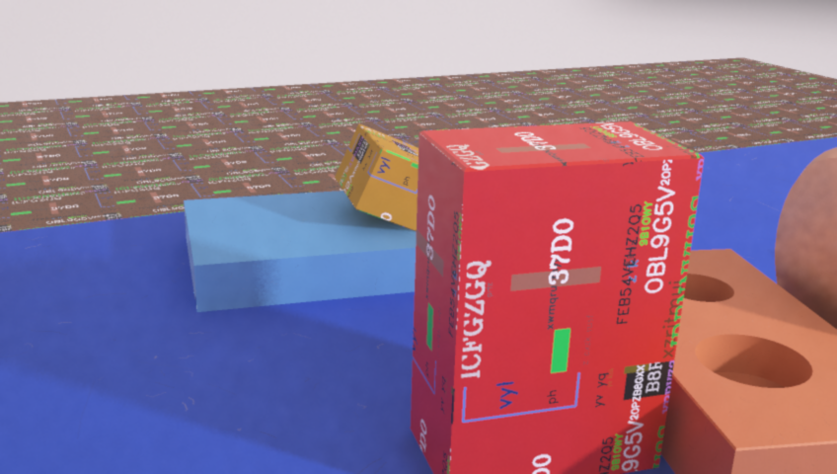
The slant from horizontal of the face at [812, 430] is 0°.
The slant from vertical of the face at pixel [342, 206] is 90°.
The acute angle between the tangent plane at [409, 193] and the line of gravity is 0°.
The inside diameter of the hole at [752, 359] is 0.035 meters.
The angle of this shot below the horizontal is 21°.
